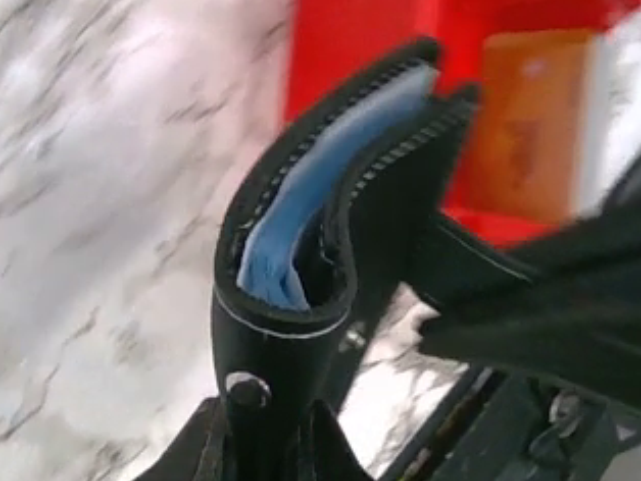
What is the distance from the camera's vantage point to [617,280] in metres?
0.153

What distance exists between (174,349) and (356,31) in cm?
13.3

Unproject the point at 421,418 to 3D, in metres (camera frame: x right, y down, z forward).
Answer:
(0.050, 0.089, 0.393)

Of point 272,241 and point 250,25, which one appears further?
point 250,25

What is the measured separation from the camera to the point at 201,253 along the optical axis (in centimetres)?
30.1

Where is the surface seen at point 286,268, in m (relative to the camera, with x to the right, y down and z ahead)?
(-0.005, 0.004, 0.114)

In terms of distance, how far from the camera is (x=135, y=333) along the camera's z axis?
28.5 cm

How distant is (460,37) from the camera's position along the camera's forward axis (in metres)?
0.380

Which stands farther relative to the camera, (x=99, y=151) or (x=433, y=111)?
(x=99, y=151)

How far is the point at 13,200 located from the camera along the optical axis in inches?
9.96

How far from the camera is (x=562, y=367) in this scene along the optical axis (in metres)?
0.176

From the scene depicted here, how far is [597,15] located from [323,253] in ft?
0.963

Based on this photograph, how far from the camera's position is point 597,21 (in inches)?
14.45

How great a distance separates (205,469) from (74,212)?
0.183 m

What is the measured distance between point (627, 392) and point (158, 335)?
0.172 meters

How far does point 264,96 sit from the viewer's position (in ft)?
1.038

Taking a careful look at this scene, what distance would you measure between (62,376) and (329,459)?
7.25 inches

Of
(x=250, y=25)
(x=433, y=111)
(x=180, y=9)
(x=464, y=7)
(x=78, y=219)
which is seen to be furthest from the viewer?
(x=464, y=7)

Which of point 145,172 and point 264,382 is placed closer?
point 264,382

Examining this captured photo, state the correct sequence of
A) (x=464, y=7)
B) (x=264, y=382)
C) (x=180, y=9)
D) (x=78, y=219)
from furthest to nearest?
(x=464, y=7) > (x=180, y=9) > (x=78, y=219) > (x=264, y=382)

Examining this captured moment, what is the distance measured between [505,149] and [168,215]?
0.577 feet

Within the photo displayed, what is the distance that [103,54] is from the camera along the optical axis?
0.890 feet

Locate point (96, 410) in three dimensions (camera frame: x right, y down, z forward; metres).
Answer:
(-0.079, 0.060, 0.275)
